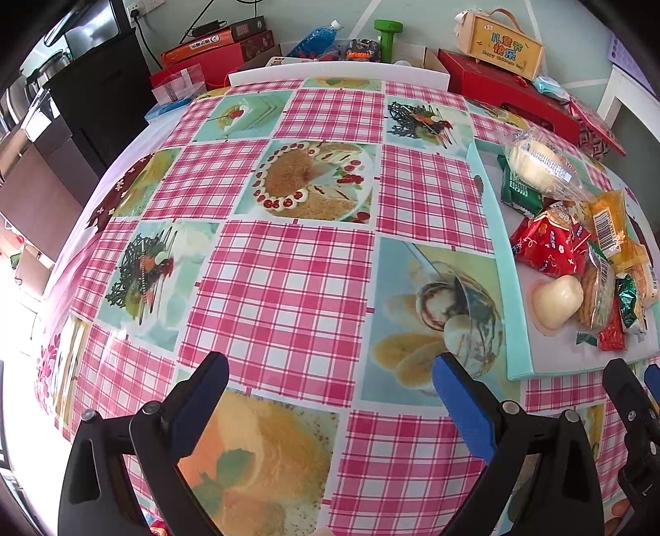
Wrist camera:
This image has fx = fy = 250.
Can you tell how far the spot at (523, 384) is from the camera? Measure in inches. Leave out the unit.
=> 5
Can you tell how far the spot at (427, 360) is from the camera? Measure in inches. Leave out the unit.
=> 6
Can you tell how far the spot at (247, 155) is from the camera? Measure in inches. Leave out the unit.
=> 9
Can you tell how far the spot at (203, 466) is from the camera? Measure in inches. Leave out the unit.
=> 5
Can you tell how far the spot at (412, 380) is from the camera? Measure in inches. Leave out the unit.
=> 5
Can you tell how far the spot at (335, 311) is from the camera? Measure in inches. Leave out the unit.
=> 6
